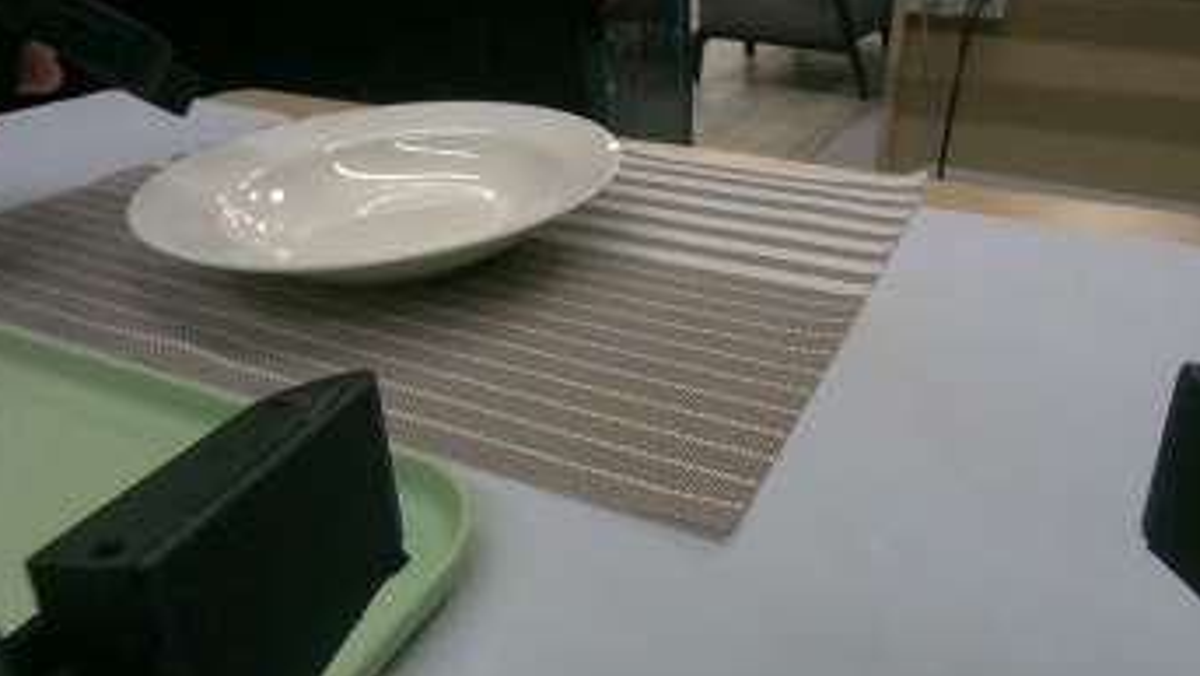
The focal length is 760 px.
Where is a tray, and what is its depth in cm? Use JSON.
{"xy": [85, 418], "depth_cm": 25.1}
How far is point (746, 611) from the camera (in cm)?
19.1
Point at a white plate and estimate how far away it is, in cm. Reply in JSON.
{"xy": [369, 194], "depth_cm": 39.8}
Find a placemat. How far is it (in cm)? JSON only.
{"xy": [600, 366], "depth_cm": 28.1}
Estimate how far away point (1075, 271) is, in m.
0.340
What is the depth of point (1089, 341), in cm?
29.3
